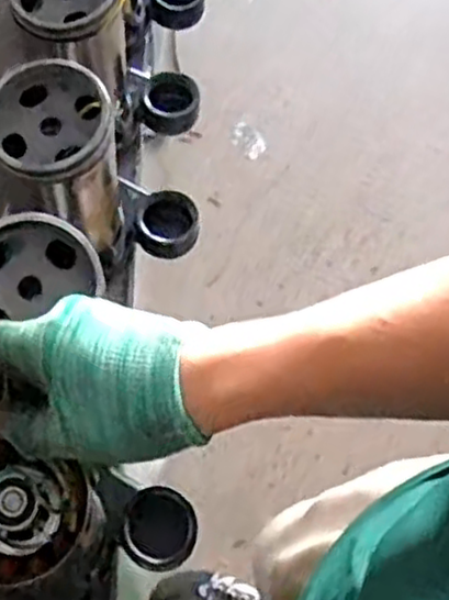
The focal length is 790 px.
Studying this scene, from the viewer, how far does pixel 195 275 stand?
1522 millimetres

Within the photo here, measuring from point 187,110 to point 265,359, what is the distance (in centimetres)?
40.0

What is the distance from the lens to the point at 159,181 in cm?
157.1

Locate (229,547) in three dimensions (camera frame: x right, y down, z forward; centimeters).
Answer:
(0.5, 41.5, 139.1)

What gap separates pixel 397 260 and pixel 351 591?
4.222 ft

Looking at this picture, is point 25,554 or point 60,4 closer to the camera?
point 25,554

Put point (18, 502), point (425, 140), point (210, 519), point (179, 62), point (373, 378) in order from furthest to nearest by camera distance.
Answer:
point (425, 140) > point (179, 62) > point (210, 519) > point (18, 502) > point (373, 378)

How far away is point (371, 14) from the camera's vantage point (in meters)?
1.929

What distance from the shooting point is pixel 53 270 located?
0.502 m

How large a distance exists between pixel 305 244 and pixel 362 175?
0.210m

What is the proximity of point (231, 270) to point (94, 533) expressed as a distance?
39.82 inches

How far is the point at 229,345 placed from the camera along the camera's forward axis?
432 mm

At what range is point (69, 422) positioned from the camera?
39.7 centimetres

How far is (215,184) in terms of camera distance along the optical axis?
1626 millimetres

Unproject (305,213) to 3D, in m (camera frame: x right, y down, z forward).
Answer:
(0.164, -0.179, 1.647)

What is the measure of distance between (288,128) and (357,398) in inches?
52.78

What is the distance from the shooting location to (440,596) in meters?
0.353

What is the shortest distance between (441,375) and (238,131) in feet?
4.344

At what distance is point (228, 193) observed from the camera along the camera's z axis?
163.4cm

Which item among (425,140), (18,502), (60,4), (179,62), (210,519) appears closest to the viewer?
(18,502)

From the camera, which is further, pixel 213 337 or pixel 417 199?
pixel 417 199

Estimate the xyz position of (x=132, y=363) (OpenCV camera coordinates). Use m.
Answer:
(-0.046, 0.031, 0.392)

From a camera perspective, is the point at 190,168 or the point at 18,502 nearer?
the point at 18,502
